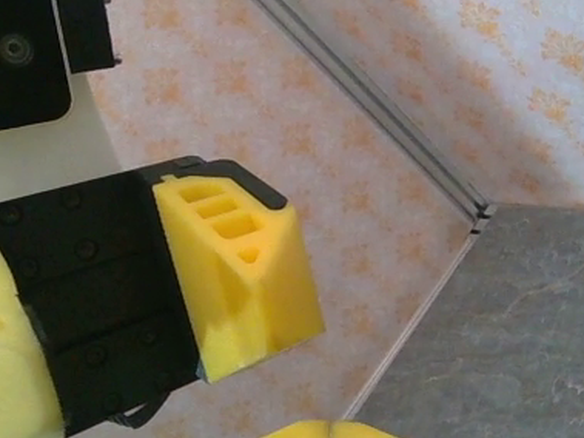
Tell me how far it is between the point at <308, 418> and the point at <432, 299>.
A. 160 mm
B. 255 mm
B.
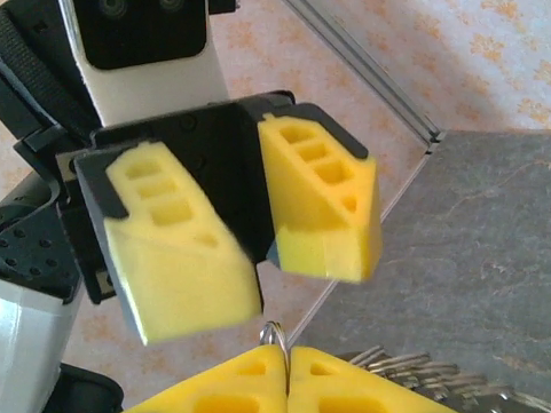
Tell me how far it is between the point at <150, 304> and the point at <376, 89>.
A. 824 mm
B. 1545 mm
A.
